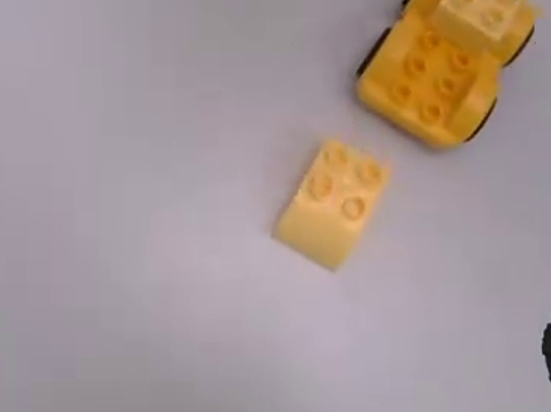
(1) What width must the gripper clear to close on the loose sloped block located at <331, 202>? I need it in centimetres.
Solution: 3 cm
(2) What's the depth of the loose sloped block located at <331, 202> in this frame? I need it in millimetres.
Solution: 245 mm
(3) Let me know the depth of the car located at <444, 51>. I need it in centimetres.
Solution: 28 cm
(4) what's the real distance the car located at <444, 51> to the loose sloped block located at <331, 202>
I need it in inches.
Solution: 4 in
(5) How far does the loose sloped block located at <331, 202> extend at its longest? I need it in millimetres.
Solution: 51 mm
